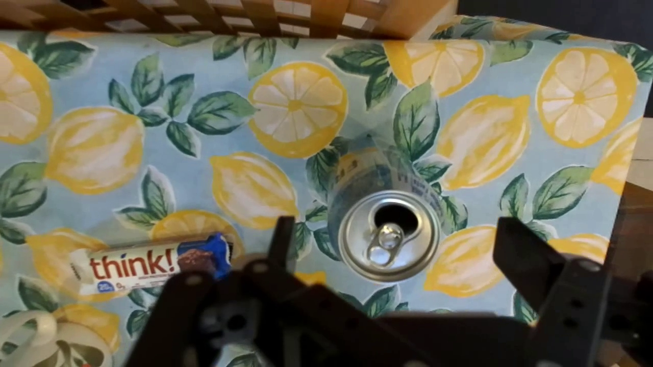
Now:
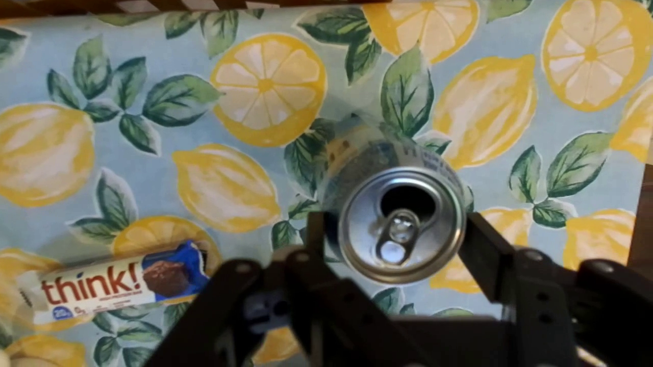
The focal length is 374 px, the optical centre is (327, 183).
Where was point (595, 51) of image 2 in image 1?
[583, 96]
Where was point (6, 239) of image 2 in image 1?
[61, 220]
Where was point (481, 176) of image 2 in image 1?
[476, 196]
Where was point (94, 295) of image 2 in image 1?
[134, 274]
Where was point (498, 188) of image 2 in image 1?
[490, 208]
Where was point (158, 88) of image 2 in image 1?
[203, 102]
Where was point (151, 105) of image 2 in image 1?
[195, 115]
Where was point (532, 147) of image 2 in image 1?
[522, 174]
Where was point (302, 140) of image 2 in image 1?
[322, 154]
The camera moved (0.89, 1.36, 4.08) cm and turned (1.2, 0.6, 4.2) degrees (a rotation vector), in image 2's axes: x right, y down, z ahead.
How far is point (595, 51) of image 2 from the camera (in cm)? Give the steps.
In image 1: (583, 96)
Lens distortion: small
With the camera's turn undone = (583, 96) rotated by (-1.2, -0.6, -4.2) degrees = (569, 87)
Shift in y = 87 - 51 = 36 px
Pixels from centre = 87 - 183 = -96 px
Depth = (focal length * move down - pixels from centre * move ahead) / shift = (374 * 1.36 - (-96) * 4.08) / 36 = (508.64 - (-391.68)) / 36 = 900.32 / 36 = 25.0 cm
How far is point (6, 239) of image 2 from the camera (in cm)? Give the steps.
In image 1: (61, 220)
Lens distortion: small
With the camera's turn undone = (61, 220) rotated by (-1.2, -0.6, -4.2) degrees = (58, 248)
Shift in x = 58 - 6 = 52 px
Pixels from centre = 58 - 327 = -269 px
Depth = (focal length * move right - pixels from centre * move ahead) / shift = (374 * 0.89 - (-269) * 4.08) / 52 = (332.86 - (-1097.52)) / 52 = 1430.38 / 52 = 27.5 cm
